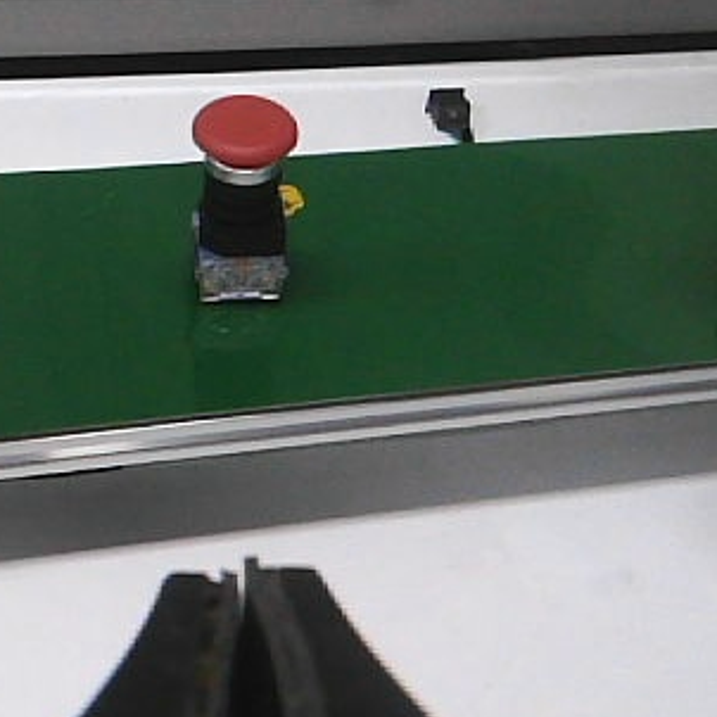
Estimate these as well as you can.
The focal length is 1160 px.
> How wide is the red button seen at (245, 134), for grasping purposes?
37 millimetres
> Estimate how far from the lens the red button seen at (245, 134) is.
405 millimetres
